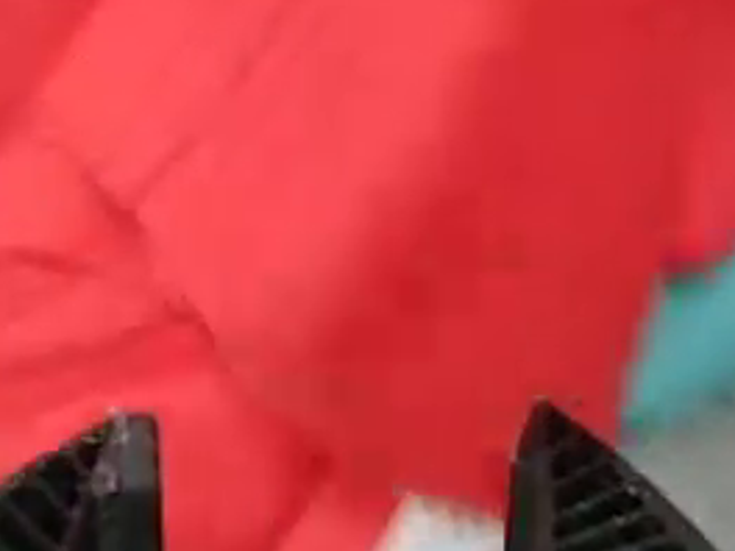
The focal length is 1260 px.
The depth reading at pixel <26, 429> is 16 centimeters.
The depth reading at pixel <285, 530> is 17 centimeters.
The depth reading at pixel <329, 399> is 14 centimeters.
